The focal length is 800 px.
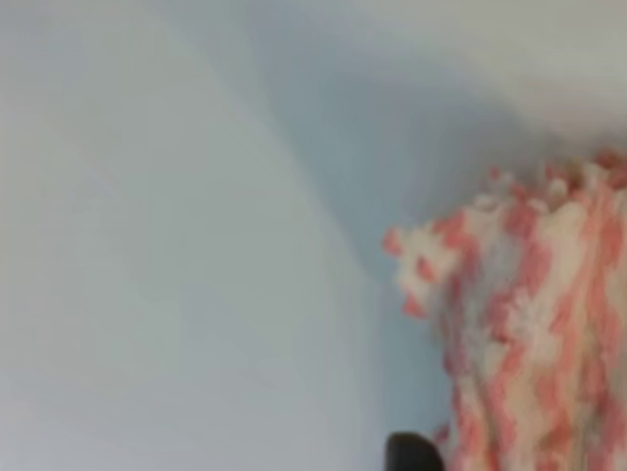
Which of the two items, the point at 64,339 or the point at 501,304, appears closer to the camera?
the point at 501,304

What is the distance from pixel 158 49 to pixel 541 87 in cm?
9.6

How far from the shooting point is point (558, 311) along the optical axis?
0.183m

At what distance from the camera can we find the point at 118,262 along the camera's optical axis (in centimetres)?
21.7

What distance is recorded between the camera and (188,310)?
216 millimetres

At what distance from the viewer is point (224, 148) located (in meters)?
0.210

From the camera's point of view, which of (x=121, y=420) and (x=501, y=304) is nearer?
(x=501, y=304)

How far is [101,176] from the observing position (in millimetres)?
215

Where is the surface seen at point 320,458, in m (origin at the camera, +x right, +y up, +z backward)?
(0.002, -0.060, -0.214)

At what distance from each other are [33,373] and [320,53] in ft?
0.387

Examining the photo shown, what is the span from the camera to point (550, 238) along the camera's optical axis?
17.5 centimetres

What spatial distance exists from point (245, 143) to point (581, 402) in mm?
104

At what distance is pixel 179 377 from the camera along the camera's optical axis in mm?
218

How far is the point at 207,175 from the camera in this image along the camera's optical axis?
211 millimetres

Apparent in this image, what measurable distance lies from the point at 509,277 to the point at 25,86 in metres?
0.134

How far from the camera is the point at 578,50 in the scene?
0.644 ft

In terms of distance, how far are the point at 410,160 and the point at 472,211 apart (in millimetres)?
32

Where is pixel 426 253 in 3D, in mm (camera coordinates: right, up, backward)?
(26, -4, -184)

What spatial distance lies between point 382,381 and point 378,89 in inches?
2.95

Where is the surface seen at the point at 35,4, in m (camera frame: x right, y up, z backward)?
(-0.073, 0.060, -0.212)
